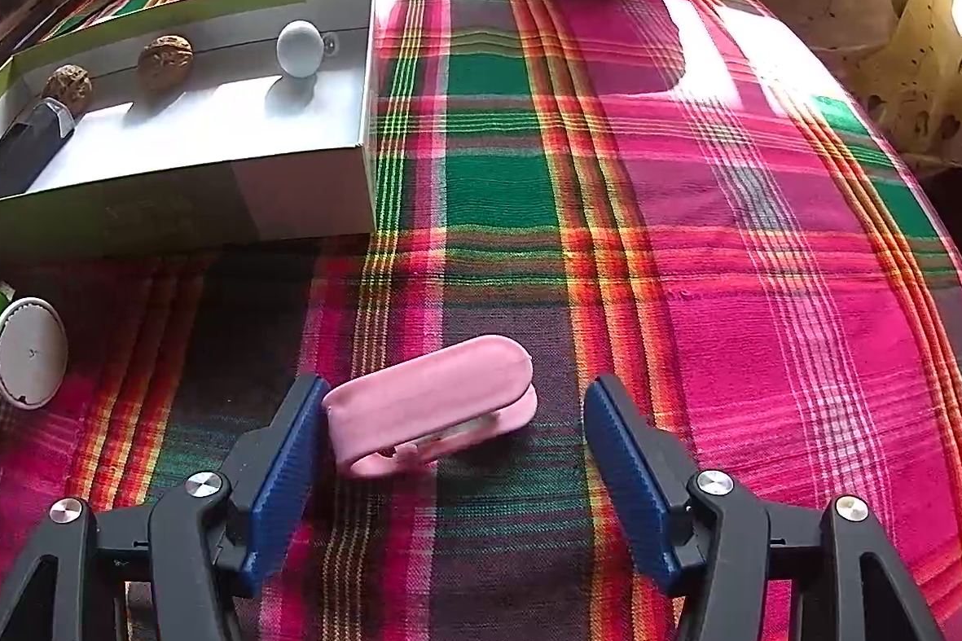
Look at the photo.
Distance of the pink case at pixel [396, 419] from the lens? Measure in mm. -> About 102 mm.
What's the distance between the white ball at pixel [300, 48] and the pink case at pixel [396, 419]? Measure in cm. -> About 16.8 cm.
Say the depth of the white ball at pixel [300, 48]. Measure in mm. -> About 199 mm.
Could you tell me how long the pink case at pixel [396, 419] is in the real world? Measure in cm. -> About 4.6 cm.
